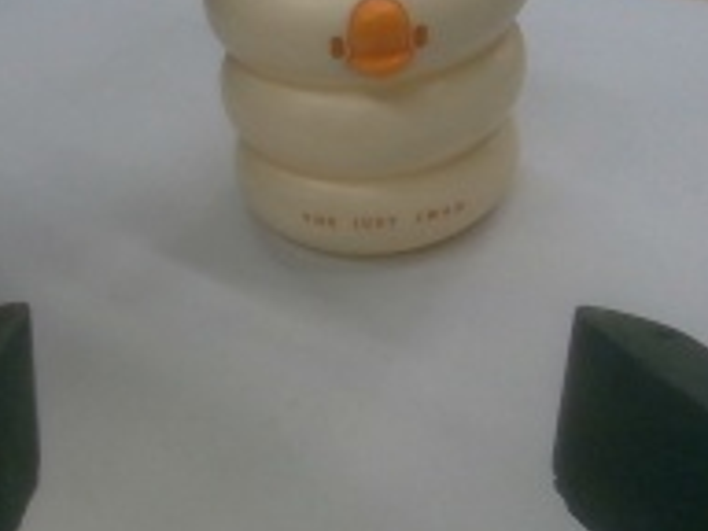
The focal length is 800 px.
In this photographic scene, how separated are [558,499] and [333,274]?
10.9 cm

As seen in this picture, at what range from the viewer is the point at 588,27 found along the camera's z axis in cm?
41.2

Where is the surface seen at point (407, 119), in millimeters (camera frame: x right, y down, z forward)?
(15, -44, 253)

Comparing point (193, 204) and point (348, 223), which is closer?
point (348, 223)

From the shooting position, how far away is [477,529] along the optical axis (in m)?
0.209

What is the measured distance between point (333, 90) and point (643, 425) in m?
0.174

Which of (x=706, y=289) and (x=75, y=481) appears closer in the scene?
(x=75, y=481)

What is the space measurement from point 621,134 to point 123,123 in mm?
218

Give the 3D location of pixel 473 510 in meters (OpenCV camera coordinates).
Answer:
(0.030, 0.064, 0.214)

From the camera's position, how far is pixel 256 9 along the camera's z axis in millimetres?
238

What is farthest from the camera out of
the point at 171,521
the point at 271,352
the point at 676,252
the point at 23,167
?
the point at 23,167

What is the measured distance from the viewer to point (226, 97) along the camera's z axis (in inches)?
10.78

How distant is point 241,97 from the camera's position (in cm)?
26.5

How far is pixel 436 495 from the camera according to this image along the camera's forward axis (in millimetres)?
217

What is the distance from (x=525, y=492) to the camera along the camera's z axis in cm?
21.7

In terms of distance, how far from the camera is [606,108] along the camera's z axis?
1.171 feet

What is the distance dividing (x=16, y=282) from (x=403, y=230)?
0.145 m

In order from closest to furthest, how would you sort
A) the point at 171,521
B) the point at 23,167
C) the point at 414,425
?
the point at 171,521, the point at 414,425, the point at 23,167

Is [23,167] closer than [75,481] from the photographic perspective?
No

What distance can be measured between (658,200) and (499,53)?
8.8 centimetres

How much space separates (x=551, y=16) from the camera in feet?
1.391

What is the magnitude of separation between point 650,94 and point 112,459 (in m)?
0.270

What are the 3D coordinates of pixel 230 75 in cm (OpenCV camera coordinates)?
(-4.2, -6.4, 26.9)
